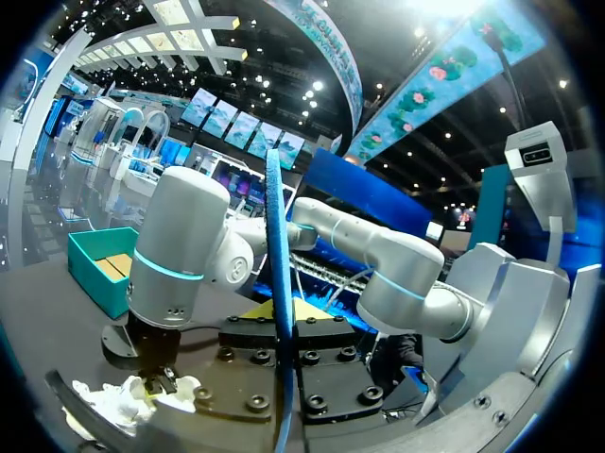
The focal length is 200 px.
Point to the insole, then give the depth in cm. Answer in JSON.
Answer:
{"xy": [279, 282], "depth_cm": 8.4}

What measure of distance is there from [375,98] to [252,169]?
4425mm

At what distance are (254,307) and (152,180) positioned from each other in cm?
499.3

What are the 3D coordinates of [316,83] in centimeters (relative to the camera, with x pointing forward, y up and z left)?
(428.2, 374.8, -54.1)

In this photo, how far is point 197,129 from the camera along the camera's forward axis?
19.334 ft

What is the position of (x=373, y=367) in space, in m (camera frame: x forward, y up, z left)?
(1.159, -1.085, -0.598)

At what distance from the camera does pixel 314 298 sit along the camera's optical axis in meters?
2.328

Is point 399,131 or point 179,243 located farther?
point 399,131

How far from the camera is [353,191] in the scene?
2291mm

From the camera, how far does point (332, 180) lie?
2.302 m

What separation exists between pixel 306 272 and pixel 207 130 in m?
6.243

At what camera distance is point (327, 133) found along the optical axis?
628.6 centimetres

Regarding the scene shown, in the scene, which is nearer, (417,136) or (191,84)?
(417,136)

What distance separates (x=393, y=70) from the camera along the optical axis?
3084 millimetres

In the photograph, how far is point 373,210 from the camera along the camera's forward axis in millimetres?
2290

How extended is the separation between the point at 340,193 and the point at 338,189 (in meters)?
0.060

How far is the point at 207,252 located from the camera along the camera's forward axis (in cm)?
21.4

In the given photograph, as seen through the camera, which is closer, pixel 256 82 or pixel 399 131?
pixel 399 131
